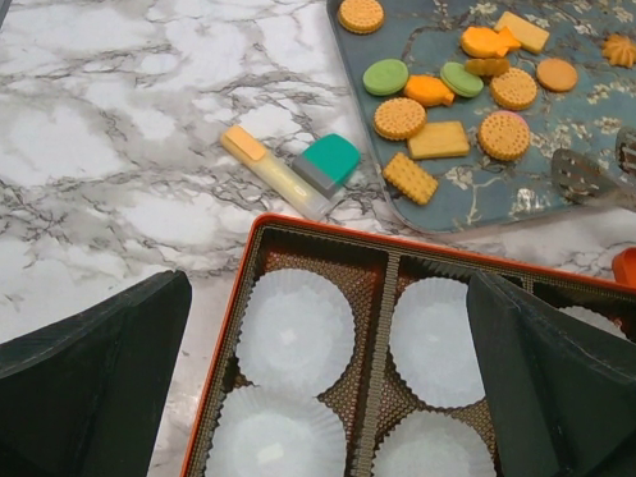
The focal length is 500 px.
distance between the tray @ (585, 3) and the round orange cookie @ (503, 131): 0.254m
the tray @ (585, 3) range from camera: 0.590m
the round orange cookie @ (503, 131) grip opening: 0.048m
